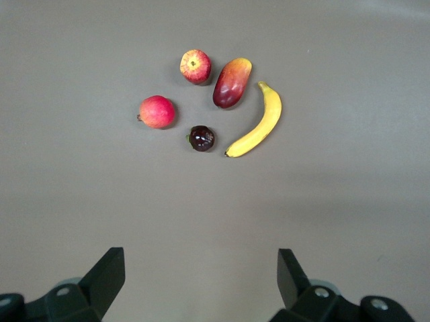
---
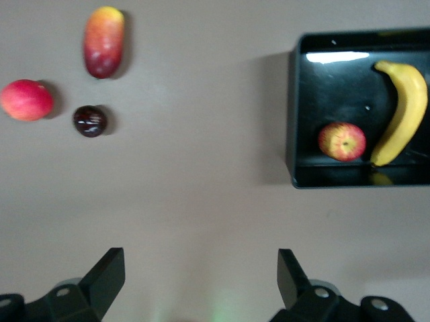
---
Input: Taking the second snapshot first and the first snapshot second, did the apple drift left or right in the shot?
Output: left
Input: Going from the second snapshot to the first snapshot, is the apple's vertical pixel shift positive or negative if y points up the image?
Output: positive
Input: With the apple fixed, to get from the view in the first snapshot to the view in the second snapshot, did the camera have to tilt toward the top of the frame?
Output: yes
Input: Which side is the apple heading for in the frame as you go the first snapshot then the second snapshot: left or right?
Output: right
